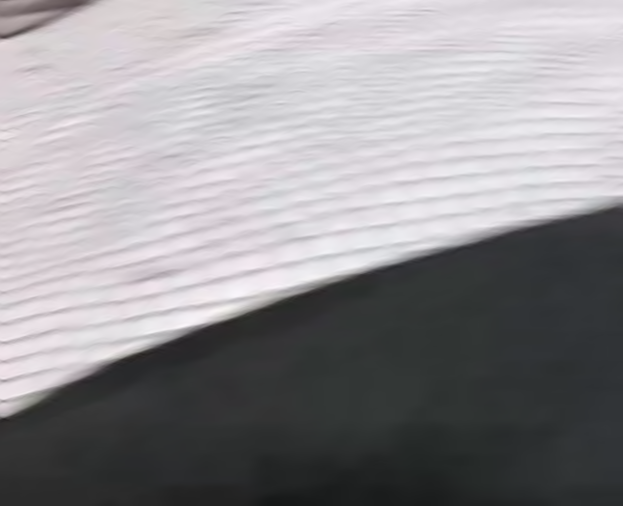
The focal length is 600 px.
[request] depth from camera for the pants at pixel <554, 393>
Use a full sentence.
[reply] Measured from the camera, the pants at pixel <554, 393> is 12.0 cm away.
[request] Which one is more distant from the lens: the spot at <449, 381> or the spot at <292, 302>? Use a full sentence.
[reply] Of the spot at <449, 381> and the spot at <292, 302>, the one farther from the camera is the spot at <292, 302>.
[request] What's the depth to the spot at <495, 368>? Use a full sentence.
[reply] The spot at <495, 368> lies at roughly 12.7 cm from the camera.
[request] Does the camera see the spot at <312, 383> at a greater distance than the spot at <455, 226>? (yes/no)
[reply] No.
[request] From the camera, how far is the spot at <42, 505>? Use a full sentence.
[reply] From the viewpoint of this photo, the spot at <42, 505> is 12.7 cm away.
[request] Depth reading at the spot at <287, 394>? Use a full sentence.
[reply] The z-distance from the camera to the spot at <287, 394> is 13.4 cm.
